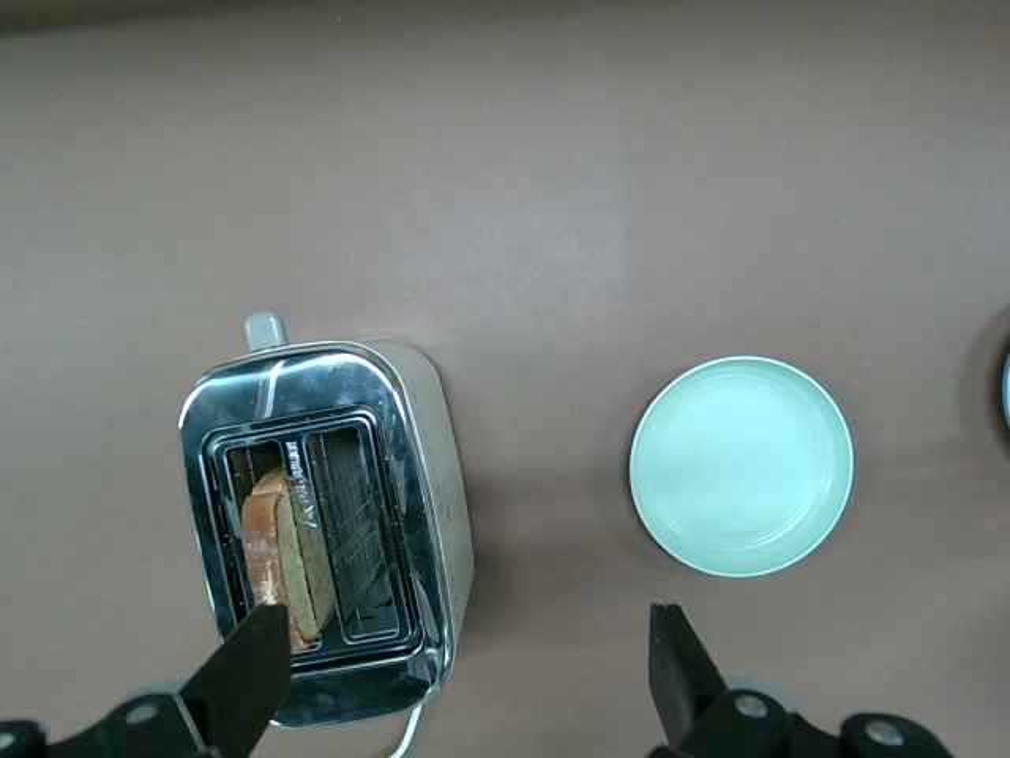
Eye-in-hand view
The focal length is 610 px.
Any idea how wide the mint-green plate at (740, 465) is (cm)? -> 20.0
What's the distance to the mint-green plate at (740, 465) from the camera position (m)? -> 0.556
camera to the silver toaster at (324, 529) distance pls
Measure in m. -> 0.401
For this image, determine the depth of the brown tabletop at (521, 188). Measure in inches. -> 21.6
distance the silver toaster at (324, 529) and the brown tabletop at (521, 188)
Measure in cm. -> 33.7
